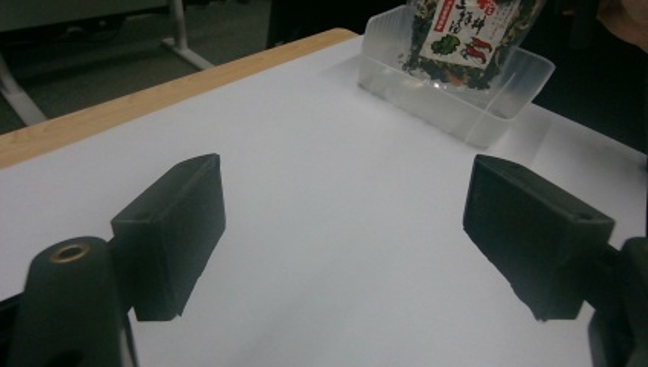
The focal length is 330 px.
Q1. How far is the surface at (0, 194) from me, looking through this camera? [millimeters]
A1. 268 mm

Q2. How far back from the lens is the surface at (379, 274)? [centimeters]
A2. 27.8 cm

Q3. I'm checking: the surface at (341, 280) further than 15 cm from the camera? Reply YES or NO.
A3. YES

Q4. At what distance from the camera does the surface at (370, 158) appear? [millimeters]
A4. 383 mm

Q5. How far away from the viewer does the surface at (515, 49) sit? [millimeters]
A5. 429 mm

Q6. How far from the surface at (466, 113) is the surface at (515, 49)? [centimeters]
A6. 11.3 cm

